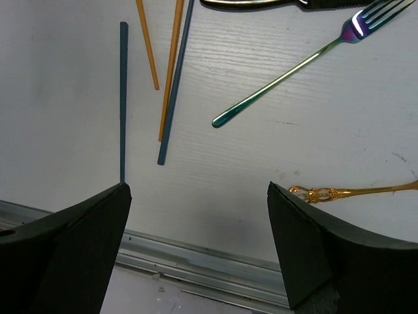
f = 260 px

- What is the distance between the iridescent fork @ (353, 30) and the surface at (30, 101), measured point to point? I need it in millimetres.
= 358
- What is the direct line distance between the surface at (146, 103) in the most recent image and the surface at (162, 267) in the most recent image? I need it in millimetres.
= 196
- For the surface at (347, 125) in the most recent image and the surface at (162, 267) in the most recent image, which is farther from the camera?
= surface at (162, 267) in the most recent image
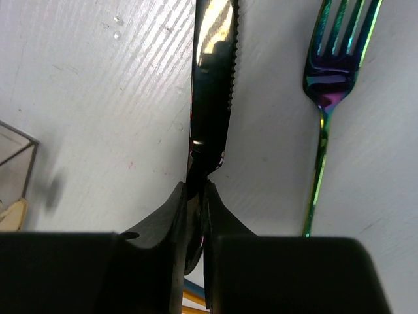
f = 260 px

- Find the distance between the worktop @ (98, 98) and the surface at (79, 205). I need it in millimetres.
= 81
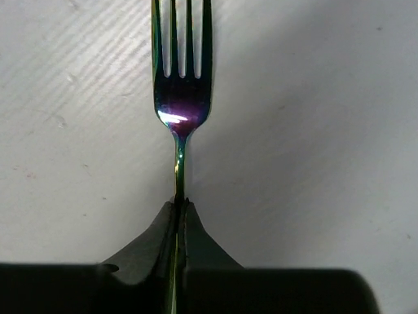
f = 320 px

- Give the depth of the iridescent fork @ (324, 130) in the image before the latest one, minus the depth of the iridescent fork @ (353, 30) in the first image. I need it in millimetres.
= -114
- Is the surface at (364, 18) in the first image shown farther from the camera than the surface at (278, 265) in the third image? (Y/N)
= Y
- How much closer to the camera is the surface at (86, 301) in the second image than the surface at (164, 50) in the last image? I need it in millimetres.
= 98
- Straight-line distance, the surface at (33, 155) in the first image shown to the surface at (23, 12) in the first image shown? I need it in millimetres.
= 162
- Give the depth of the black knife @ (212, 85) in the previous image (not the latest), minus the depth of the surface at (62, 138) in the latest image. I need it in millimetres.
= -22
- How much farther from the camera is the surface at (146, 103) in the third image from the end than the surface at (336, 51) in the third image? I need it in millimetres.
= 154
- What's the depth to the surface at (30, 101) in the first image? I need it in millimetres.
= 299
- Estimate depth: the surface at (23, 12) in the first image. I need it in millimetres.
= 284
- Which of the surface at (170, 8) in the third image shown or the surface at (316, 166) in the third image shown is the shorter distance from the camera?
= surface at (170, 8) in the third image shown
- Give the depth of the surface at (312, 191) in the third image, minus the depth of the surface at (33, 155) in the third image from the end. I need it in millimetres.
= -165
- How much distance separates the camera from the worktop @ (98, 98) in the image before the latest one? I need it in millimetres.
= 134
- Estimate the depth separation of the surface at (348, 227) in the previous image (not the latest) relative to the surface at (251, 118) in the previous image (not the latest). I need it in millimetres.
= 27
